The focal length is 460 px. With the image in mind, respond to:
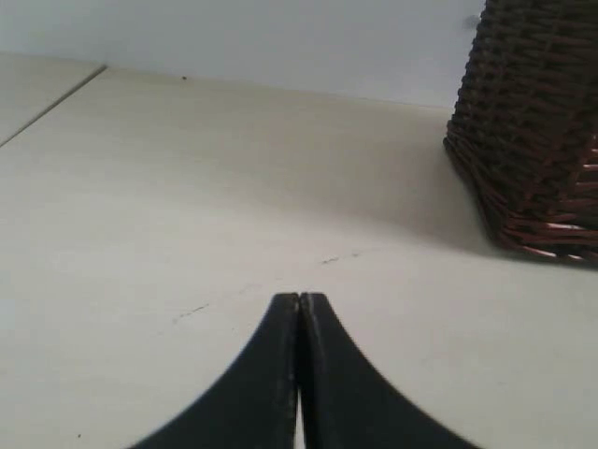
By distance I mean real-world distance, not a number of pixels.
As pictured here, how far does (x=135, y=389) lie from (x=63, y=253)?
14.5 centimetres

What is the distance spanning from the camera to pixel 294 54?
645mm

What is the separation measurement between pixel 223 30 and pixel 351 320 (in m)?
0.46

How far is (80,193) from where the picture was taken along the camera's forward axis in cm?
43.2

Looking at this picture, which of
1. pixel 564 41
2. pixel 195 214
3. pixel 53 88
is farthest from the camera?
pixel 53 88

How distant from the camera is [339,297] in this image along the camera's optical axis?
351 mm

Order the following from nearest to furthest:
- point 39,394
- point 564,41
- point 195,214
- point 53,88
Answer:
1. point 39,394
2. point 564,41
3. point 195,214
4. point 53,88

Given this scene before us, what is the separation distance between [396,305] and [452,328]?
42mm

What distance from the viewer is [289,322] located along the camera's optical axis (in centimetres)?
9.7

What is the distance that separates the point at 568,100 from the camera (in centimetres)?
34.6

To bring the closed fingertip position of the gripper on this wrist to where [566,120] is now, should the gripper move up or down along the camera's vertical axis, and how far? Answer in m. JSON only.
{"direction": "up", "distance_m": 0.094}

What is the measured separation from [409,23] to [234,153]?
0.968 feet

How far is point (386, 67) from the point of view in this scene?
643 mm

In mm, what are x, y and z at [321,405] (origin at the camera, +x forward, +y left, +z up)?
(70, -4, -31)

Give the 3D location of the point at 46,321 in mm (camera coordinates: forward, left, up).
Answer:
(313, 169, -79)

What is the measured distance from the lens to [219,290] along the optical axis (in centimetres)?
34.8

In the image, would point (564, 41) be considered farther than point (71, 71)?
No

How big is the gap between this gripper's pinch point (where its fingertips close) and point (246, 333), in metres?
0.21

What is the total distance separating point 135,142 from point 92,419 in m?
0.33

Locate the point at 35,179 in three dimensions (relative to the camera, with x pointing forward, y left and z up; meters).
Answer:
(0.444, 0.250, 0.024)

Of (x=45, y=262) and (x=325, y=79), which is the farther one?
(x=325, y=79)

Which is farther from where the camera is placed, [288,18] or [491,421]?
[288,18]

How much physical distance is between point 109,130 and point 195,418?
52.4 cm

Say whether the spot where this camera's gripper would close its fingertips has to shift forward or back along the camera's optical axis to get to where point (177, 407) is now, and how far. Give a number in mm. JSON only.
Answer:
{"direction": "forward", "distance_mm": 152}

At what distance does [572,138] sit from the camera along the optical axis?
13.60 inches

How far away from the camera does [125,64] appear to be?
26.76 inches

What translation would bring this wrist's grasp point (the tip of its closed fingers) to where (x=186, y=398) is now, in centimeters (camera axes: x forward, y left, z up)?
(15.8, 6.8, -8.4)
